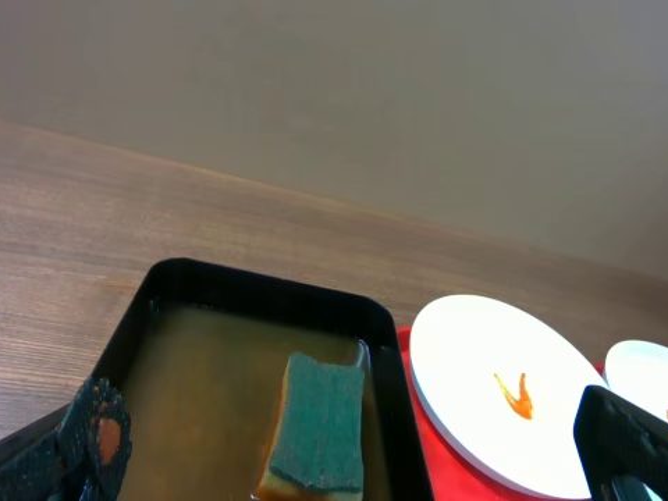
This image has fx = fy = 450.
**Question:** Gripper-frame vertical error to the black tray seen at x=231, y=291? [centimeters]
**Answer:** 10.9 centimeters down.

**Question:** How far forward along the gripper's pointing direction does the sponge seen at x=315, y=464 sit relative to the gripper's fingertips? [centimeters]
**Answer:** 9.6 centimeters.

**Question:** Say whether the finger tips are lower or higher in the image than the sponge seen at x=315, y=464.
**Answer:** Higher.

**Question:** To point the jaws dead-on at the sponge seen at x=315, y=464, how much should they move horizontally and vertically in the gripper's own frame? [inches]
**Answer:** 0.8 inches to the left and 5.4 inches down.

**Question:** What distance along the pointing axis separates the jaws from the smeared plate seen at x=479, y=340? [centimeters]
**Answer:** 25.9 centimeters.

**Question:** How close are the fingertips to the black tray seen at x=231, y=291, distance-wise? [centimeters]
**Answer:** 26.9 centimeters.

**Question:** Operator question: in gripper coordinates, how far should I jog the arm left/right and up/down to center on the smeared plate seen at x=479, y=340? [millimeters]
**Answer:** 113 millimeters to the right and 178 millimeters down.

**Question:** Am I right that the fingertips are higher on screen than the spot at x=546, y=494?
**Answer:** Yes.

